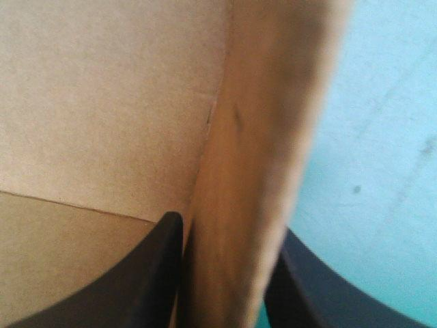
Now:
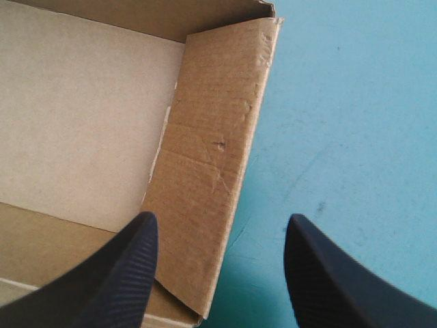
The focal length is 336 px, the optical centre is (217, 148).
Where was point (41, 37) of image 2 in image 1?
out of view
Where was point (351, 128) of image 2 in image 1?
out of view
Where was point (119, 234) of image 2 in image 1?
on the gripper
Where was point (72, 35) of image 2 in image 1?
out of view
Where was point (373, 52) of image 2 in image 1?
out of view
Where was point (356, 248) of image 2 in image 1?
out of view
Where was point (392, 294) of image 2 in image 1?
on the gripper
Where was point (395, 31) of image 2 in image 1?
out of view
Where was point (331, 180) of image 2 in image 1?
out of view
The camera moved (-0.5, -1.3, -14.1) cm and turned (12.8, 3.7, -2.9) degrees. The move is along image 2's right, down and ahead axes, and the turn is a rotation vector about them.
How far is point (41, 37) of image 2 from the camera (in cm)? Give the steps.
Same point in image 1: out of view, so can't triangulate
Estimated depth ≈ 30.5 cm
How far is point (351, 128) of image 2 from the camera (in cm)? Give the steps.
Same point in image 1: out of view, so can't triangulate
Estimated depth ≈ 30.2 cm
